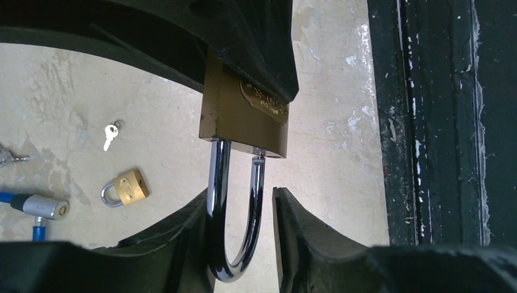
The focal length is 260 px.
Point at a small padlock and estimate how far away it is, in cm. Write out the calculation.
Pixel: (130, 185)
Endpoints: (117, 177), (128, 204)
Size in pixels = √((128 - 117)² + (204 - 177)²) = 29 px
Real size ≈ 3.6 cm
Distance from the camera = focal length × real size / size in pixels = 260 × 3.6 / 29 = 32.3 cm
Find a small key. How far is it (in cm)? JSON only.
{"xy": [112, 129], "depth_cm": 32.2}
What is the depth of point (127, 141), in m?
0.323
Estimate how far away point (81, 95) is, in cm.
32.4
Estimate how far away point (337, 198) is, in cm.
30.3
